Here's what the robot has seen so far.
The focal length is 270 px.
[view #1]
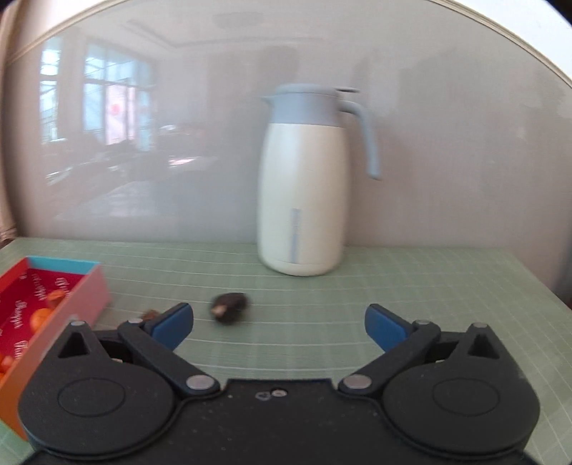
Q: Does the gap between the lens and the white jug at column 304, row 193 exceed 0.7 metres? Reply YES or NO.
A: NO.
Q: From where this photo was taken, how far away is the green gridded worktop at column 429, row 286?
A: Approx. 0.340 metres.
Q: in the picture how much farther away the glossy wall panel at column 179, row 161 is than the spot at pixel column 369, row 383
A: Approx. 0.371 metres.
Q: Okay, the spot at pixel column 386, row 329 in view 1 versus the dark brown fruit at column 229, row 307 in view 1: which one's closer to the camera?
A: The spot at pixel column 386, row 329 in view 1.
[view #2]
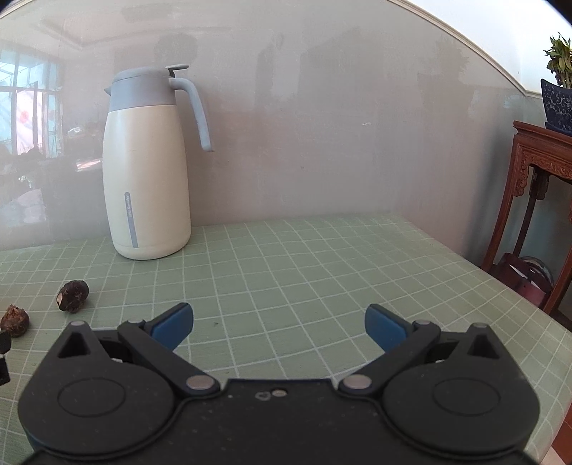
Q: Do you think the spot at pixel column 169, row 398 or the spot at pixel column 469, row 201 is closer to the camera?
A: The spot at pixel column 169, row 398.
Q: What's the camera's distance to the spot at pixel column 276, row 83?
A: Approx. 0.395 metres.
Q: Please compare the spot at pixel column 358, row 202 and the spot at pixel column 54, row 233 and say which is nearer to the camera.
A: The spot at pixel column 54, row 233.
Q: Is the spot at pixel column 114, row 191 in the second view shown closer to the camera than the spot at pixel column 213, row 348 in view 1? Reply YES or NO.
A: NO.
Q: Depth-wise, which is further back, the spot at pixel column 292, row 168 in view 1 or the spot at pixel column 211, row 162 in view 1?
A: The spot at pixel column 211, row 162 in view 1.
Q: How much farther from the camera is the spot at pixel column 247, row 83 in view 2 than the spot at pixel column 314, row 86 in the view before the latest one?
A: 0.102 metres.
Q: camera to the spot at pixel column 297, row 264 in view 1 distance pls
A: Approx. 0.352 metres.
